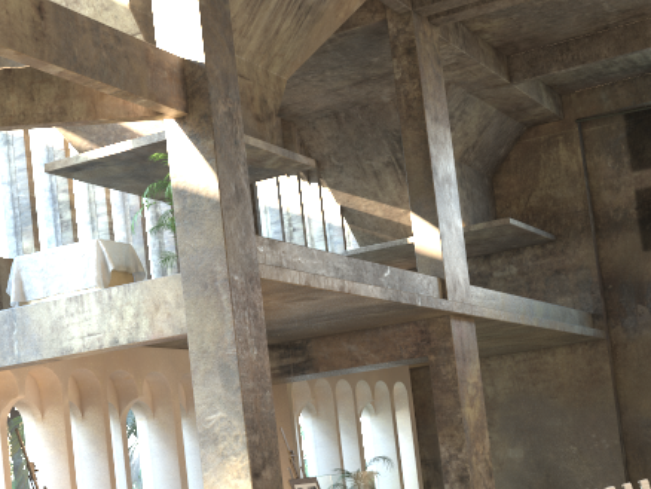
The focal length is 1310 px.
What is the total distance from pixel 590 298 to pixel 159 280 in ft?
52.8

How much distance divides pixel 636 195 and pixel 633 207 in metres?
0.26

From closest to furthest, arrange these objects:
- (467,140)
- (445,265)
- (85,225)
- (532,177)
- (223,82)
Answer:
(223,82) → (445,265) → (467,140) → (532,177) → (85,225)

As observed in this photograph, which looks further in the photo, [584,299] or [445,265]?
[584,299]

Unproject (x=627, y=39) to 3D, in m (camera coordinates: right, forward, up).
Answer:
(5.62, 25.75, 3.79)

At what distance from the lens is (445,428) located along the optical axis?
67.9ft

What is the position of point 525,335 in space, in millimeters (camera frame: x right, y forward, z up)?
(3867, 25886, -1792)

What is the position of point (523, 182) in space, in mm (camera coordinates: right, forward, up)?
(4413, 30228, 1354)

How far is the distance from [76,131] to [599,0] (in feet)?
34.5

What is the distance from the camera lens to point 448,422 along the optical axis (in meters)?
20.7

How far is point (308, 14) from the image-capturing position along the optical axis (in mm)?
20607

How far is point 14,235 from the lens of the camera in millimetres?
56567

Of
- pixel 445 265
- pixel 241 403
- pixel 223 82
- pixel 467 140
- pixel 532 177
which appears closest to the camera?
pixel 241 403

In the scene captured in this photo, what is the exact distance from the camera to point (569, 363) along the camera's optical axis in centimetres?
2929

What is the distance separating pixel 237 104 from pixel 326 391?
39.0 feet

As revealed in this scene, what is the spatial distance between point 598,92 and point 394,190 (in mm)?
5236

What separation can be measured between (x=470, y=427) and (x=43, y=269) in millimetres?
7674

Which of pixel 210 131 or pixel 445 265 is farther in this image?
pixel 445 265

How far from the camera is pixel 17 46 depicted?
12037 mm

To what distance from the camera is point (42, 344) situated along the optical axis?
51.8 ft

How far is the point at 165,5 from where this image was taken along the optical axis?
591 inches

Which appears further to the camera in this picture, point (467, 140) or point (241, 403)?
point (467, 140)

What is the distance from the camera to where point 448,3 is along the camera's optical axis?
21.7 meters
